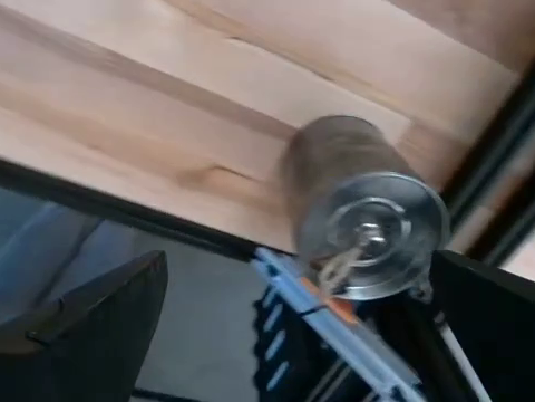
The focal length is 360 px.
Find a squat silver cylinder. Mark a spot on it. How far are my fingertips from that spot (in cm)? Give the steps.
Where the fingertips would meet: at (307, 263), depth ≈ 10.9 cm
Squat silver cylinder: at (358, 195), depth ≈ 17.0 cm
Forward = object depth − fingertip depth = 17.0 − 10.9 = 6.1 cm
Right of the fingertips ≈ 3.0 cm
Down from the fingertips ≈ -2.1 cm
Straight-line distance = √(forward² + right² + down²) = √(6.1² + 3.0² + (-2.1)²) = 7.1 cm
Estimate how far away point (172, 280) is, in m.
1.399
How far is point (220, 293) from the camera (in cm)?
144.3
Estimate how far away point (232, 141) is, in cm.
24.4
